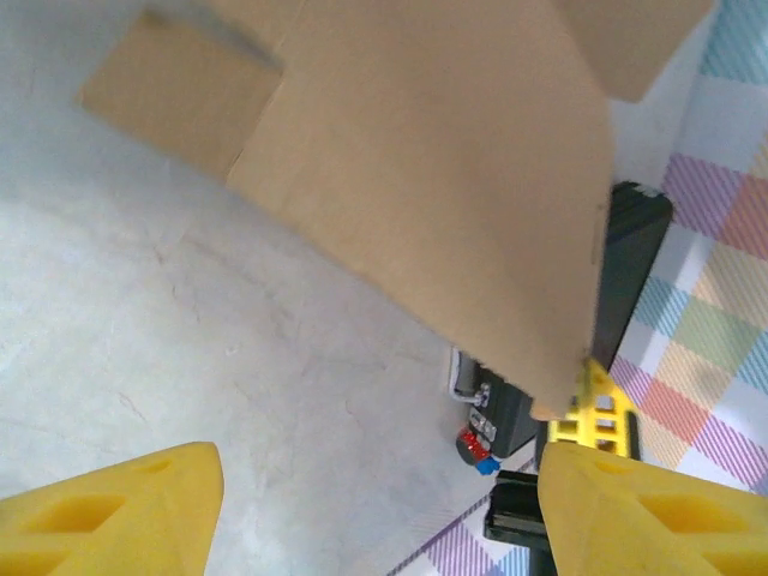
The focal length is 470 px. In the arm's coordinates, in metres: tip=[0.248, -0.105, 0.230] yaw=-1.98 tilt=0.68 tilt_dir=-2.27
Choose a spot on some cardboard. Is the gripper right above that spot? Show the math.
Cardboard: at (427, 137)
Spot straight below the gripper: (112, 162)
Gap right in the picture ≈ 0.094 m
Gap up in the picture ≈ 0.023 m
Picture right, in the arm's axes = (cos(yaw), sin(yaw)) = (cos(-1.98), sin(-1.98)) = (-0.398, -0.917)
Picture up, in the arm's axes = (-sin(yaw), cos(yaw)) = (0.917, -0.398)
Move = gap right · picture right + gap up · picture up = 0.094 · (-0.398, -0.917) + 0.023 · (0.917, -0.398) = (-0.016, -0.095) m
New position = tip + move = (0.248, -0.105) + (-0.016, -0.095) = (0.232, -0.200) m
Distance to move = √((-0.016)² + (-0.095)²) = 0.096 m
Lined up (within 0.02 m)? 0.096 ≥ 0.02, so no
